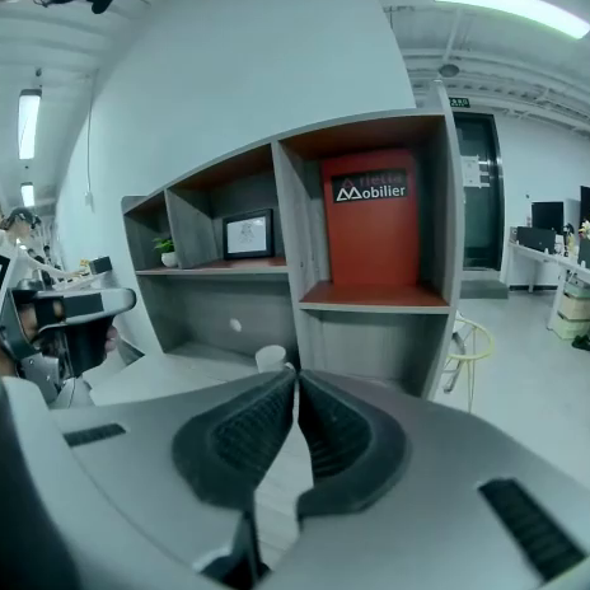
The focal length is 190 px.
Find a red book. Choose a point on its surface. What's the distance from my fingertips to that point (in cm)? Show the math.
Where the fingertips would meet: at (285, 367), depth ≈ 10.7 cm
Red book: at (369, 223), depth ≈ 33.4 cm
Ahead = object depth - fingertip depth = 33.4 - 10.7 = 22.7 cm
Right of the fingertips ≈ 14.0 cm
Down from the fingertips ≈ -15.2 cm
Total distance = √(ahead² + right² + down²) = √(22.7² + 14.0² + (-15.2)²) = 30.7 cm
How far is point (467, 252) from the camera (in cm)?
242.8
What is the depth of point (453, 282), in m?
0.236
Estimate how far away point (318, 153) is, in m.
0.321
